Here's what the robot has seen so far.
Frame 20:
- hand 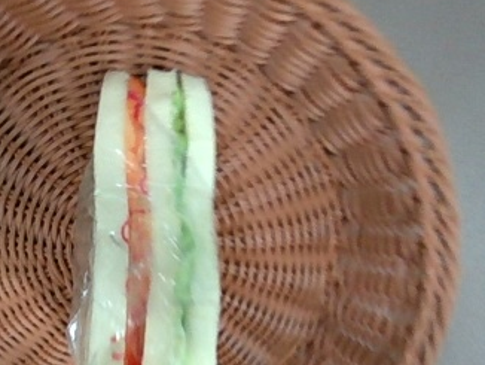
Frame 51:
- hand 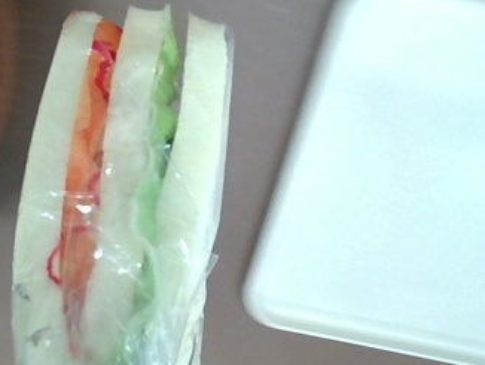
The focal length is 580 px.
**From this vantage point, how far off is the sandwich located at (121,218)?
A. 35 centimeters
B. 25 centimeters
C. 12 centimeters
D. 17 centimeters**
C.

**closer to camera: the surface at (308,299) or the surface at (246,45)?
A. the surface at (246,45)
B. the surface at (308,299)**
A.

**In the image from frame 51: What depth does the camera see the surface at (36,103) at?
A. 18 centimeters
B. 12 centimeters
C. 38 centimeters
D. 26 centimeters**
C.

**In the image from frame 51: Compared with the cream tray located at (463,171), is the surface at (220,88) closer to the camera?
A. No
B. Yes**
B.

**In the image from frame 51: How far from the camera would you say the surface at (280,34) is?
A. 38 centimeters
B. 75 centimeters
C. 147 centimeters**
A.

